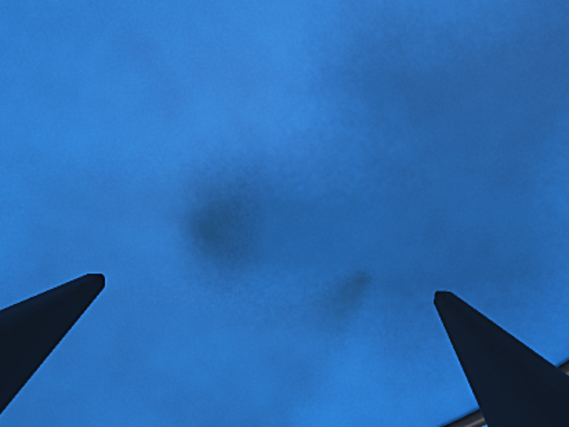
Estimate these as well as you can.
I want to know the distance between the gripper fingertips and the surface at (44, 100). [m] 0.122m
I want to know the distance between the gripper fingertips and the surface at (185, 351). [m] 0.086m
